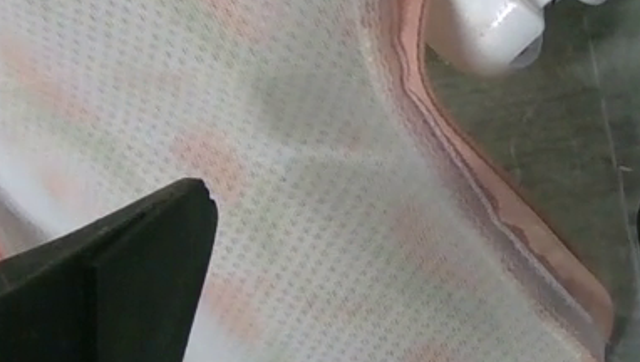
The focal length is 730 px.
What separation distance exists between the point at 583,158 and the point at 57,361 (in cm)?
10.9

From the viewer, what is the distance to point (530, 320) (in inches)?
6.63

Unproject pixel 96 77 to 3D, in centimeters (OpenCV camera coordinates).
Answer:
(-5.0, -2.4, 17.7)

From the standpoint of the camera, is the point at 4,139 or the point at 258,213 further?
the point at 4,139

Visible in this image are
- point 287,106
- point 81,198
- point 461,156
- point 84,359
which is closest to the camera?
point 84,359

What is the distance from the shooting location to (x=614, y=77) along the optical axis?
14.2 cm

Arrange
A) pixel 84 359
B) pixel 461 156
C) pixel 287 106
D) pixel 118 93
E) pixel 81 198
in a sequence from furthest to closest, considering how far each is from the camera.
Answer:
pixel 81 198 > pixel 118 93 > pixel 287 106 > pixel 461 156 > pixel 84 359

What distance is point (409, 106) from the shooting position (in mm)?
127

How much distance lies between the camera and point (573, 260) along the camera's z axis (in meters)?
0.16

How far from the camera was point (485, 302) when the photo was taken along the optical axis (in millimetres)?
170

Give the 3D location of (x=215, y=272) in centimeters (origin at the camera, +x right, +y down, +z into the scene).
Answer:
(-2.5, 2.3, 19.6)

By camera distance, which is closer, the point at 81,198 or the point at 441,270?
the point at 441,270

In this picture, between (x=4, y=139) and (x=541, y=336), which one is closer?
(x=541, y=336)

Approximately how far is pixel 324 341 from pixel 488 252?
0.06 m

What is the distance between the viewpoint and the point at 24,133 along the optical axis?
0.21 metres

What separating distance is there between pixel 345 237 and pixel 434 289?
2.4cm

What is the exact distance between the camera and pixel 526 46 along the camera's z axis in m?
0.12

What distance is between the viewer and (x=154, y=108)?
0.575ft

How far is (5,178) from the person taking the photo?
231 millimetres

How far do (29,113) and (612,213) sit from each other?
0.15 meters

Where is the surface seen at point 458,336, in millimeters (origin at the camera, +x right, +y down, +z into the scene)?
(34, 38, 178)

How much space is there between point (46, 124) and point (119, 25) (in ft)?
0.16
